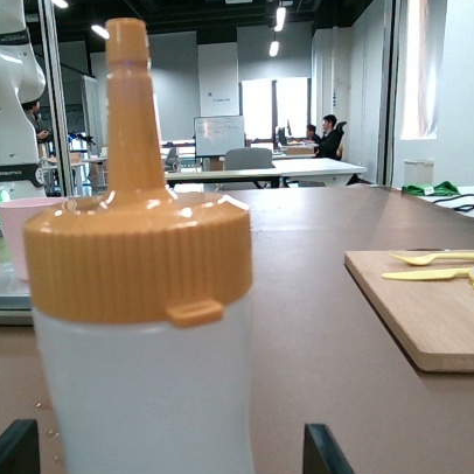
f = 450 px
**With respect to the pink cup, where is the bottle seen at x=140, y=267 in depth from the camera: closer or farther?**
closer

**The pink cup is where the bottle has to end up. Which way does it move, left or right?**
left

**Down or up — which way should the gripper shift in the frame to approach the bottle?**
up

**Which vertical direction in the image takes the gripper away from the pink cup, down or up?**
down

